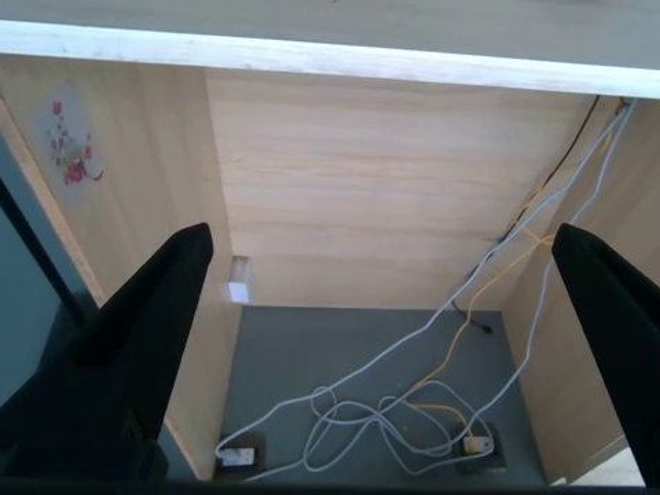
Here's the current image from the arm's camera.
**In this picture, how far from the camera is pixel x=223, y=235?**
About 102.8 centimeters from the camera.

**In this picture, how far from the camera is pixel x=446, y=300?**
About 129.7 centimeters from the camera.

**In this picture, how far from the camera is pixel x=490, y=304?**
About 130.4 centimeters from the camera.

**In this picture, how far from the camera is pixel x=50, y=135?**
About 33.0 centimeters from the camera.

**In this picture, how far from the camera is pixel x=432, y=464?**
About 106.9 centimeters from the camera.

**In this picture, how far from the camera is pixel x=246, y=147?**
About 93.0 centimeters from the camera.

